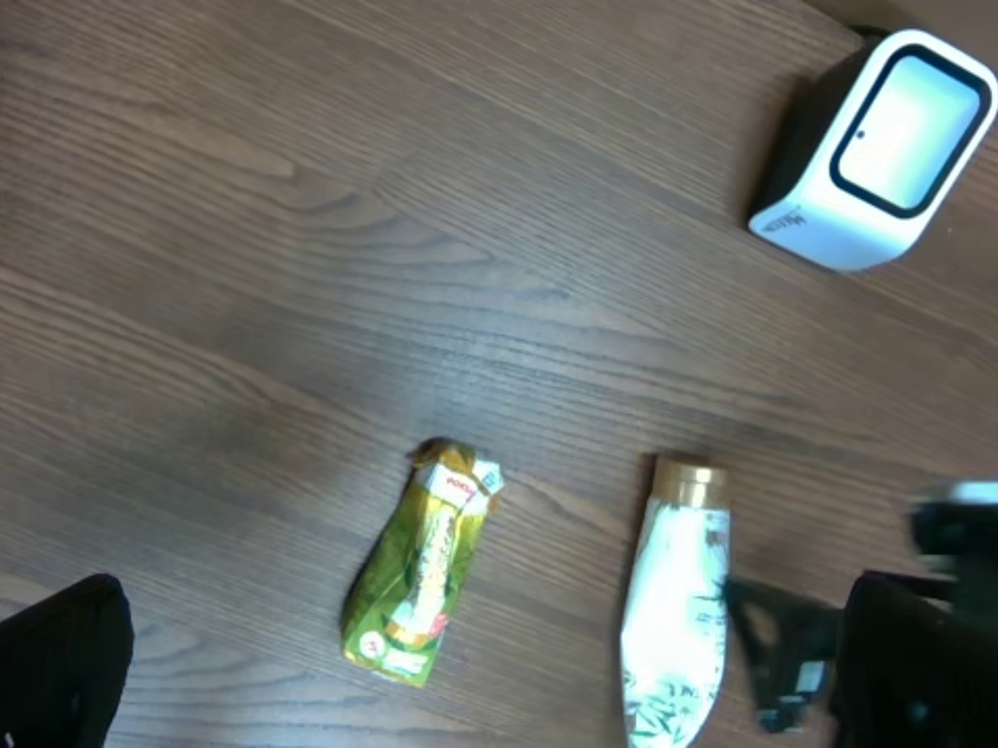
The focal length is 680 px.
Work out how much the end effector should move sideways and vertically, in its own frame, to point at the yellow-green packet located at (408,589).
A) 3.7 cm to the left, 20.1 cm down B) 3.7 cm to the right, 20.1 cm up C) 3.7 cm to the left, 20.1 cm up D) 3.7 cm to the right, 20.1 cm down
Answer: A
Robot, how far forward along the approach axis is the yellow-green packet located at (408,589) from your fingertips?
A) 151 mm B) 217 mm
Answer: B
